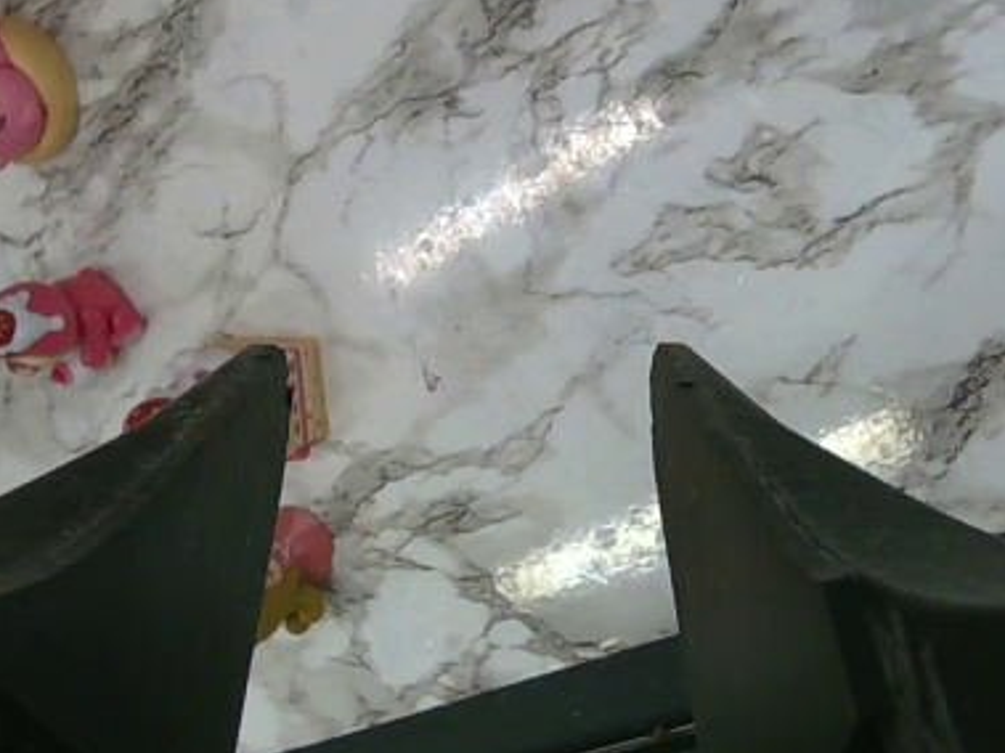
The red toy at pixel <33, 322> measures 0.049 m across.
The red toy at pixel <33, 322> sits 0.372 m from the camera.
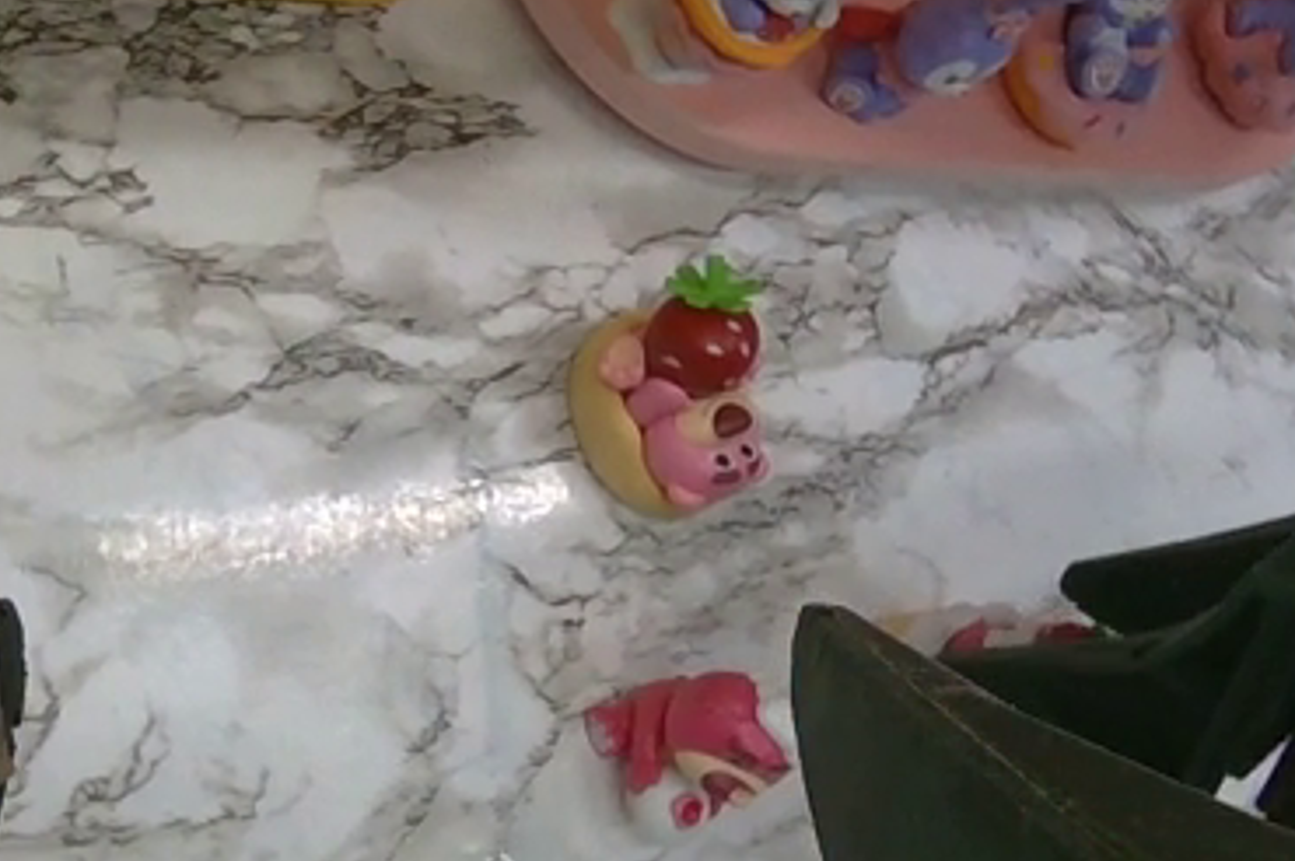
The strawberry-topped toy at pixel <666, 414> measures 0.051 m across.
The strawberry-topped toy at pixel <666, 414> sits 0.382 m from the camera.
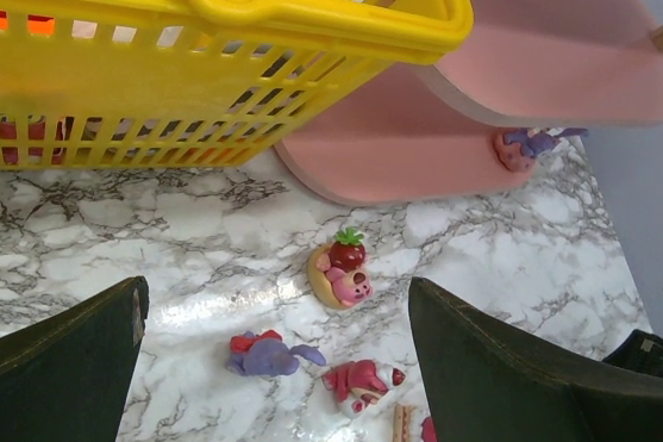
The purple bunny-like figurine at pixel <262, 354> sits 0.336 m from the camera.
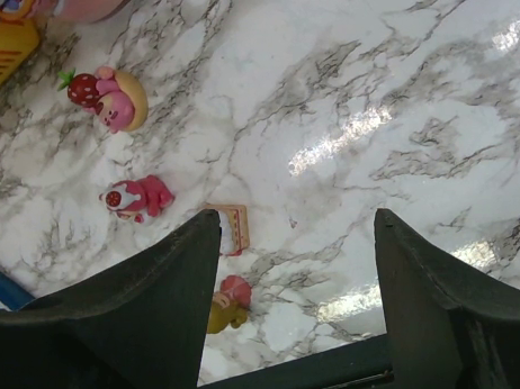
The pink strawberry-topped plastic figurine at pixel <142, 199> sits 0.393 m from the camera.
